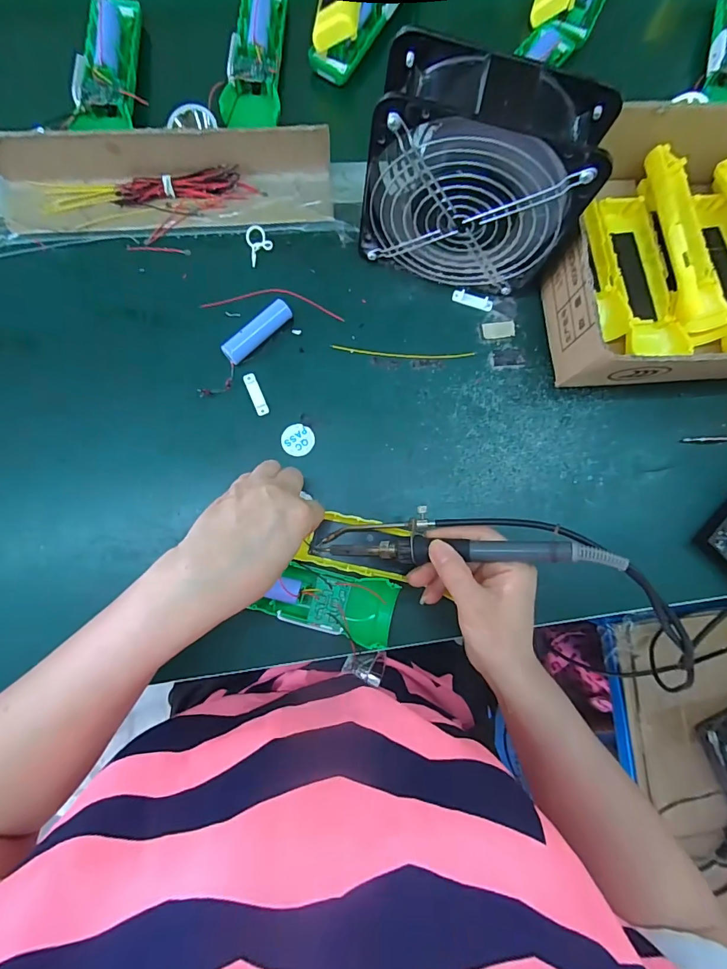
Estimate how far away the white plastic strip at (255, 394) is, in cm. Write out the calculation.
Edges: (247, 373), (265, 416)
Real size parallel to the image plane ≈ 3.9 cm
Size in the image = √((265 − 247)² + (416 − 373)²) = 47 px
Focal length ≈ 440 px
Distance from the camera = focal length × real size / size in the image = 440 × 3.9 / 47 = 36.5 cm
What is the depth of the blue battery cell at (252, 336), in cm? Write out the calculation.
Edges: (225, 357), (288, 305)
Real size parallel to the image plane ≈ 6.9 cm
Size in the image = √((288 − 225)² + (357 − 305)²) = 82 px
Distance from the camera = focal length × real size / size in the image = 440 × 6.9 / 82 = 37.0 cm
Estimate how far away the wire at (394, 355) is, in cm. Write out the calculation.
Edges: (331, 348), (472, 357)
Real size parallel to the image plane ≈ 12.5 cm
Size in the image = √((472 − 331)² + (357 − 348)²) = 141 px
Distance from the camera = focal length × real size / size in the image = 440 × 12.5 / 141 = 39.0 cm
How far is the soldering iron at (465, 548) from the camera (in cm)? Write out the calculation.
Edges: (319, 542), (630, 562)
Real size parallel to the image plane ≈ 22.1 cm
Size in the image = √((630 − 319)² + (562 − 542)²) = 312 px
Distance from the camera = focal length × real size / size in the image = 440 × 22.1 / 312 = 31.2 cm
